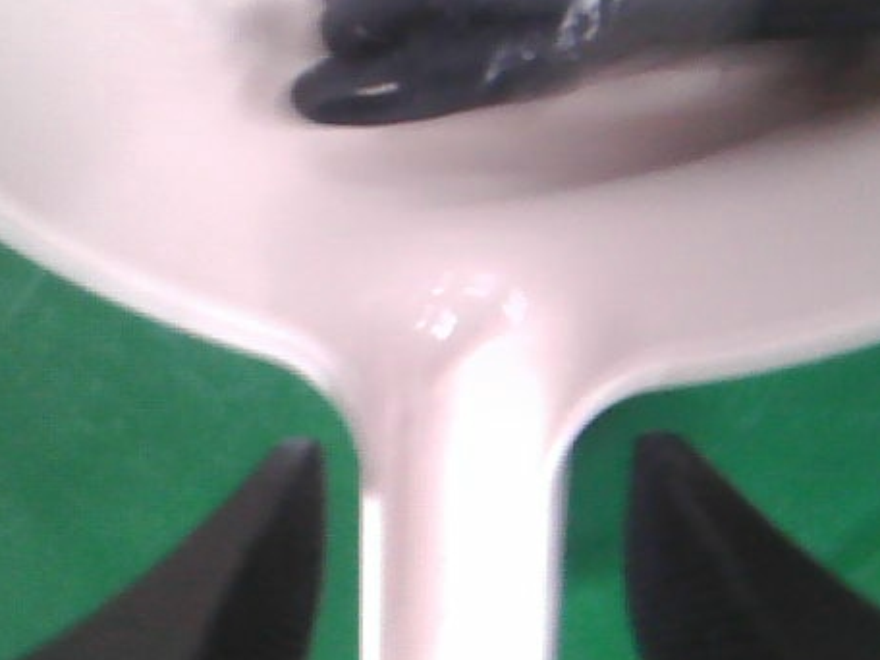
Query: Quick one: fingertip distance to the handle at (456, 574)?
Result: Approximately 0.9 cm
